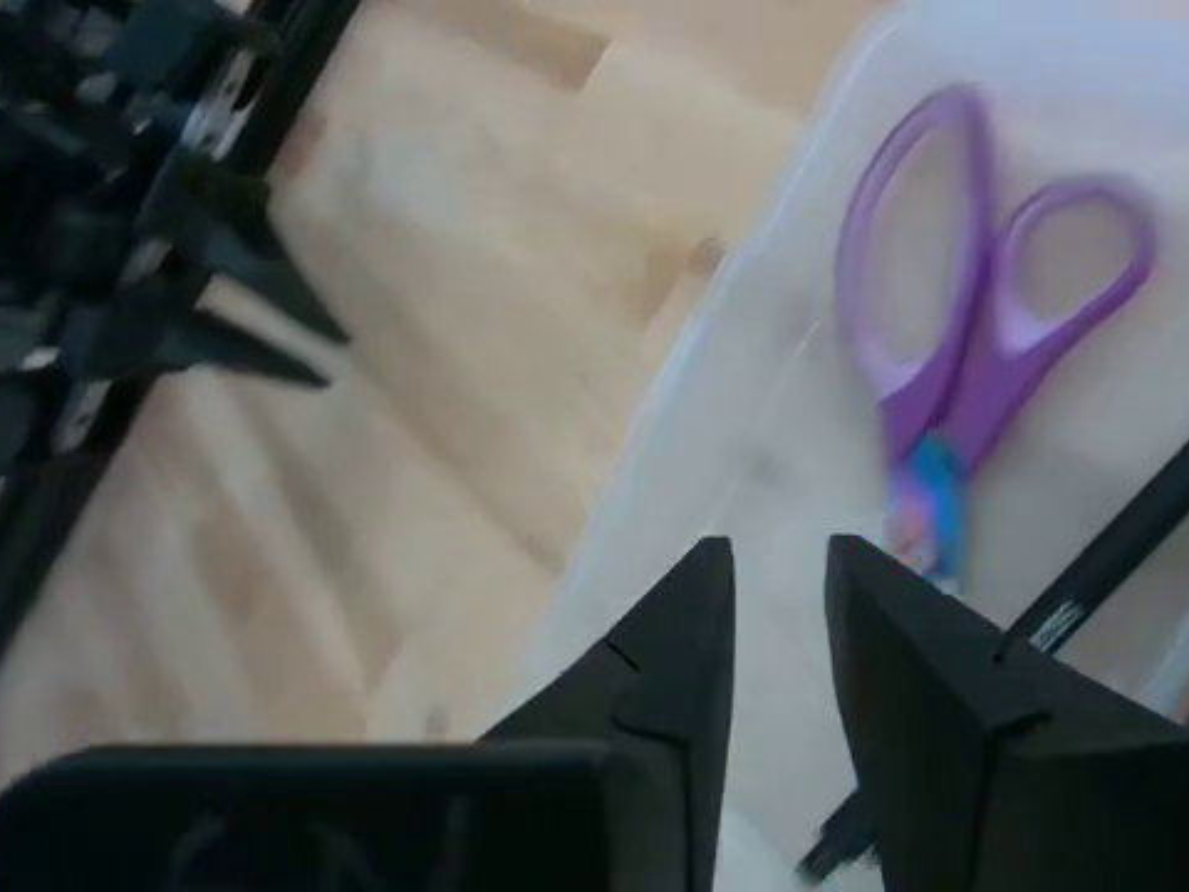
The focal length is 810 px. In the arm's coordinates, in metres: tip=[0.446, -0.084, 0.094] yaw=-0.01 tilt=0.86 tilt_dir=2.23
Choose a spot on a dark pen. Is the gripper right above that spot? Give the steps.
Dark pen: pixel (1143, 536)
Spot straight below the gripper: (1013, 620)
Offset right in the picture ~ 0.031 m
Offset up in the picture ~ 0.016 m
Picture right, in the arm's axes = (cos(yaw), sin(yaw)) = (cos(-0.01), sin(-0.01)) = (1.000, -0.010)
Picture up, in the arm's axes = (-sin(yaw), cos(yaw)) = (0.010, 1.000)
Move = offset right * picture right + offset up * picture up = 0.031 * (1.000, -0.010) + 0.016 * (0.010, 1.000) = (0.031, 0.016) m
New position = tip + move = (0.446, -0.084) + (0.031, 0.016) = (0.477, -0.068) m
Length of the move = sqrt(0.031**2 + 0.016**2) = 0.035 m
Lined up (within 0.02 m)? 0.035 >= 0.02, so no
